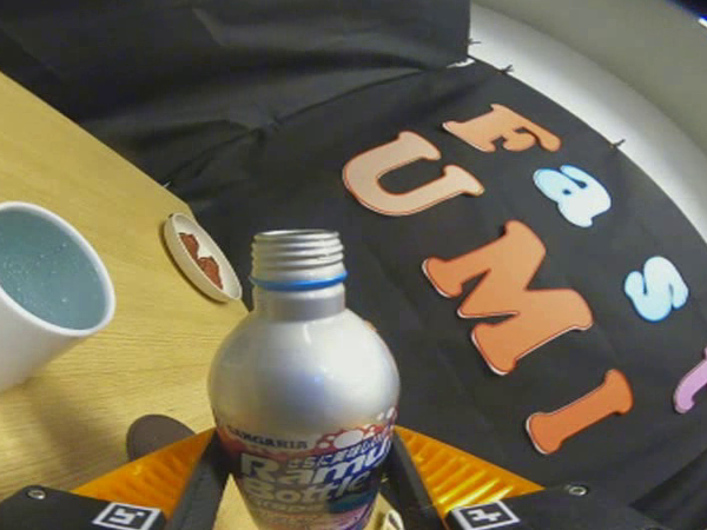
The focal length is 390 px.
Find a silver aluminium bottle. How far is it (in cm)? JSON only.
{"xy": [304, 384], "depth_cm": 10.4}
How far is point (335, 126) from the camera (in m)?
0.926
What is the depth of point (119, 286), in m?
0.363
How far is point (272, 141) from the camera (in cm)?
93.9
